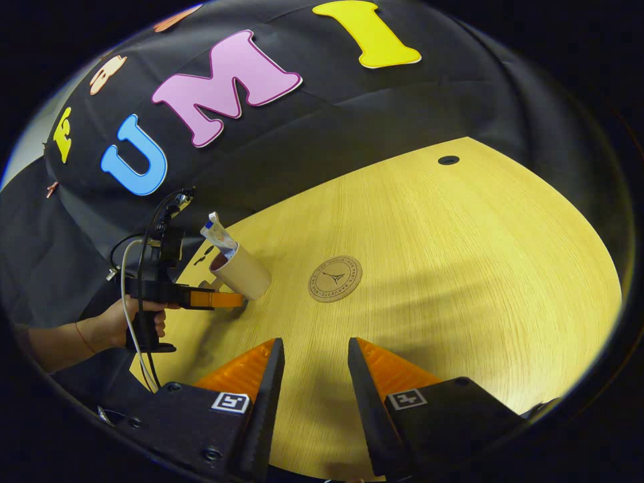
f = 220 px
Prompt: How far does the camera sit from point x=320, y=212?
a. 29.0 cm b. 51.8 cm
Response: b

Prompt: As seen in the photo, which lies farther from the camera: point x=463, y=196 or point x=418, y=314?
a. point x=418, y=314 b. point x=463, y=196
Response: b

Prompt: In this picture, how far from the camera is point x=145, y=292?
a. 20.7 cm b. 89.3 cm c. 33.7 cm d. 54.8 cm
Response: a

